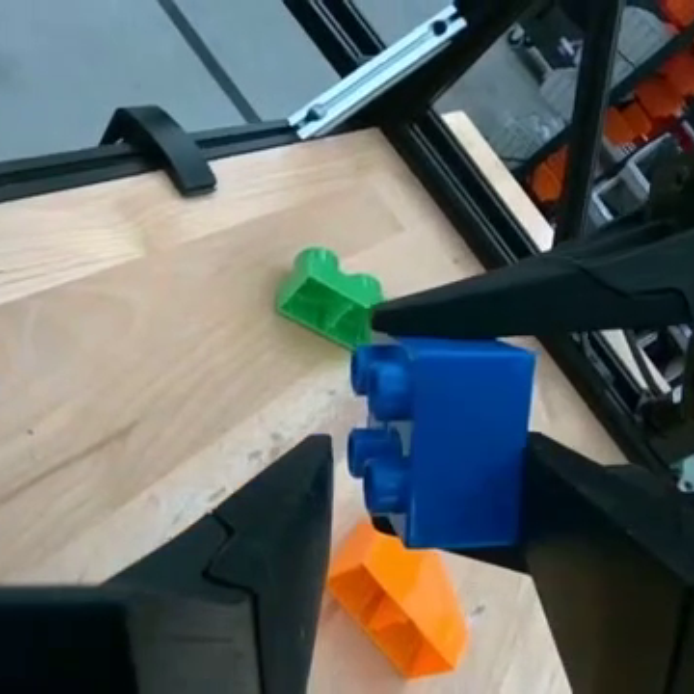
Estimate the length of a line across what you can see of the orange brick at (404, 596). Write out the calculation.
True size ≈ 4.7 cm
Opposite edges: (364, 632), (444, 563)
Size in pixels = √((444 - 364)² + (632 - 563)²) = 106 px
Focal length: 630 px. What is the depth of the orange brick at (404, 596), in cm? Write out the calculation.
Distance = focal length · true size / size in pixels = 630 · 4.7 / 106 = 27.9 cm
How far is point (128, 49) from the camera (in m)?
1.650
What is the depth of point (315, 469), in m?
0.089
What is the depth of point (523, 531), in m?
0.099
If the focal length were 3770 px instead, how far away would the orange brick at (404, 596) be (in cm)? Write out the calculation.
Distance = focal length · true size / size in pixels = 3770 · 4.7 / 106 = 167.2 cm
